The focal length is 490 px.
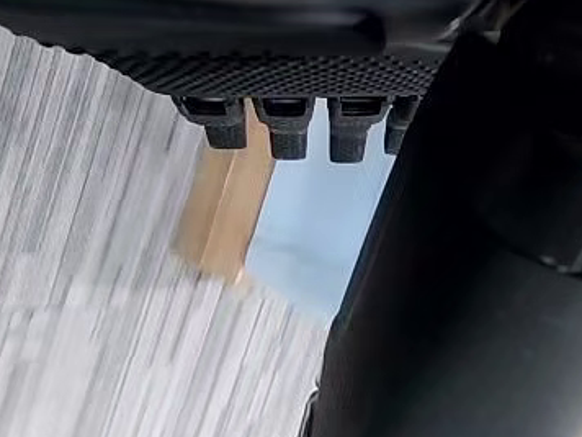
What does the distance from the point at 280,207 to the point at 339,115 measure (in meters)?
0.779

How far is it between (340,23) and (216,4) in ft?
0.051

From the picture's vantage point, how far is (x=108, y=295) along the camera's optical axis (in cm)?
96.0

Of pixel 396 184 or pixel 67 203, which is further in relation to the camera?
pixel 67 203

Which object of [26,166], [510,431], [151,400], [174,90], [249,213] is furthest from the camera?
[151,400]

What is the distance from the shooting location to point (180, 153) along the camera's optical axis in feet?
3.228

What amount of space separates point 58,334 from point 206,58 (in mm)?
927

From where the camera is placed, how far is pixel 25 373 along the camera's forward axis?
0.872 meters

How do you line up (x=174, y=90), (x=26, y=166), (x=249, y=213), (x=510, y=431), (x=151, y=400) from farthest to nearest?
(x=151, y=400)
(x=249, y=213)
(x=26, y=166)
(x=174, y=90)
(x=510, y=431)

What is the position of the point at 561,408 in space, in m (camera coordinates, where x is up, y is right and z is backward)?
(-0.023, 0.033, -0.059)

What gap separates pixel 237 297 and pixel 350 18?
1288mm

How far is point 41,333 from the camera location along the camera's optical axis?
0.870 meters

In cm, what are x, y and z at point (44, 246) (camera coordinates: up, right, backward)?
(-4.3, -38.6, -82.0)

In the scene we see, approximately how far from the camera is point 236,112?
16.1 centimetres

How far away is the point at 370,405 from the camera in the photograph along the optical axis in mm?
66

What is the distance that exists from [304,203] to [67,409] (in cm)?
58.2

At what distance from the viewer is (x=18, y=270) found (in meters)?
0.800

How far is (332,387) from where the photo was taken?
7.4cm

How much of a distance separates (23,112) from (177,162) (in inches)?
12.09

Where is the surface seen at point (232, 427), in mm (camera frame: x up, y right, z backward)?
(-616, -166, -1518)

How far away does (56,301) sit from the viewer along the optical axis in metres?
0.874

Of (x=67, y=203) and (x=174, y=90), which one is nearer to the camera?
(x=174, y=90)

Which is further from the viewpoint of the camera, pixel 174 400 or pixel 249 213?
pixel 174 400
